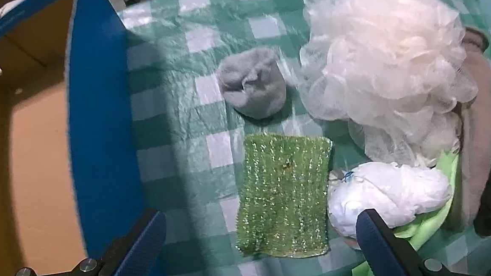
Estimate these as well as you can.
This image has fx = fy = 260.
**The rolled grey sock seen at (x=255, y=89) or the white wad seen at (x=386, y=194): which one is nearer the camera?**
the white wad

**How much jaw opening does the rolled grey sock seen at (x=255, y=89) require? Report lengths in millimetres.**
about 54 mm

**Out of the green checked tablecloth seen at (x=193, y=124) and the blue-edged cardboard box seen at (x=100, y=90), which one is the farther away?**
the green checked tablecloth

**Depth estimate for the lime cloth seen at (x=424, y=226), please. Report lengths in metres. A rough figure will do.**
about 0.17 m

